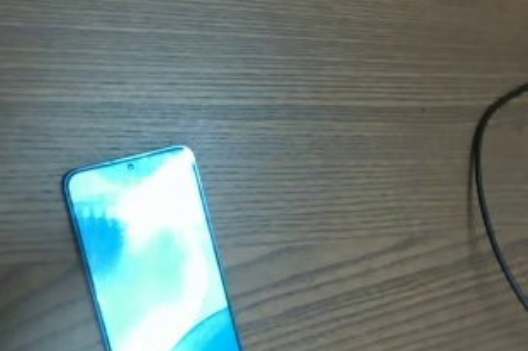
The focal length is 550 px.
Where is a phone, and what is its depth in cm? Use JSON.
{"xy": [138, 206], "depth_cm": 31.5}
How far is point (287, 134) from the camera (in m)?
0.362
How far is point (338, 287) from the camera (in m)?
0.371
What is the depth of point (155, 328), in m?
0.315
